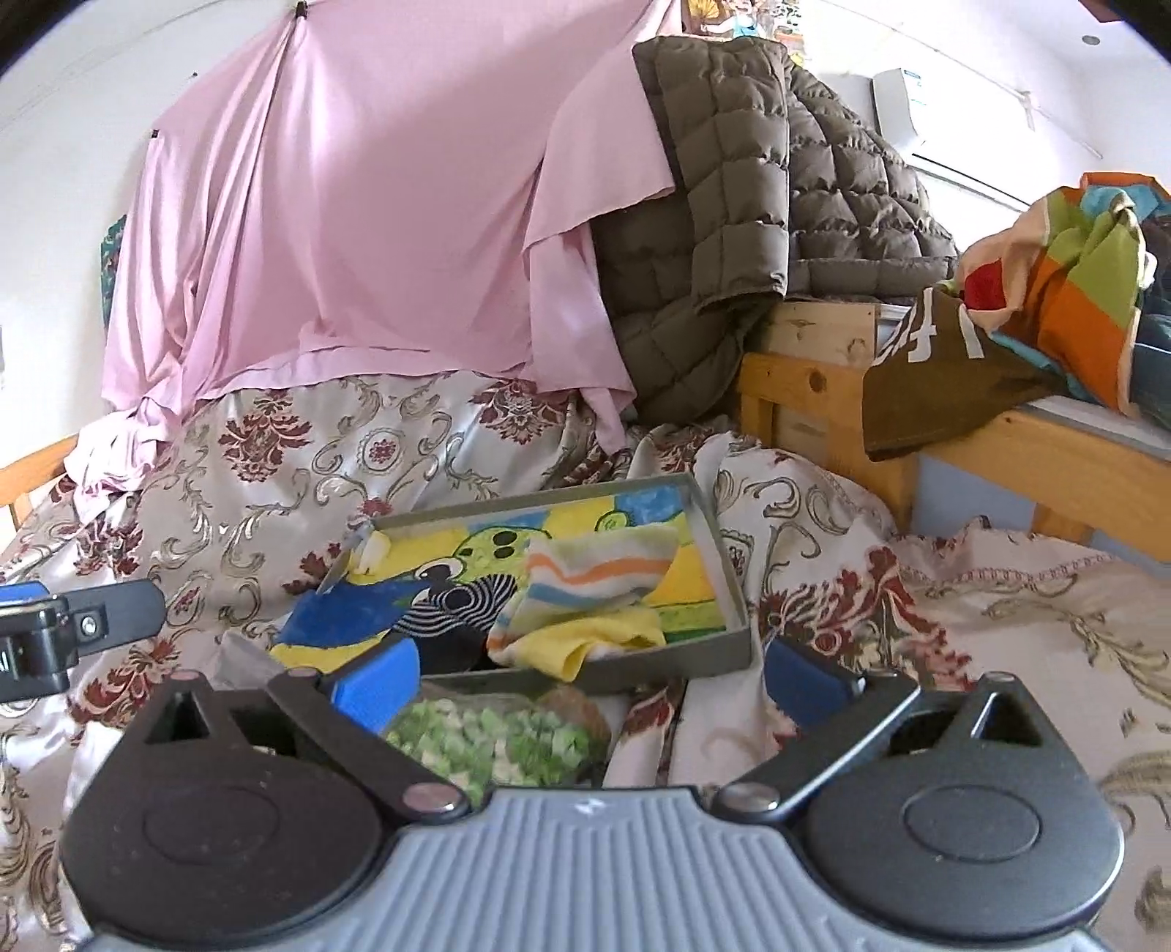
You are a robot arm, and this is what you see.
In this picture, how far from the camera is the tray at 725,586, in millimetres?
Approximately 392 millimetres
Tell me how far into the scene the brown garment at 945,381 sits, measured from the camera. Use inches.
Approximately 13.5 inches
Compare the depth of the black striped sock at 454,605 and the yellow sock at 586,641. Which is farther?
The black striped sock
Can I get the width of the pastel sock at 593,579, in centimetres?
Approximately 5.3 centimetres
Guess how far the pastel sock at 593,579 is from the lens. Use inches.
Approximately 13.6 inches
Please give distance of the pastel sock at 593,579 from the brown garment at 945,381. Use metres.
Approximately 0.302 metres
